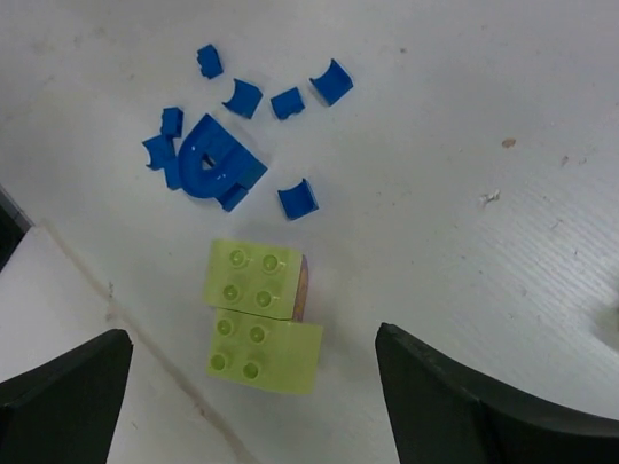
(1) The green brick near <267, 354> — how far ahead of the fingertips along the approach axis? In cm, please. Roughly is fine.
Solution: About 2 cm
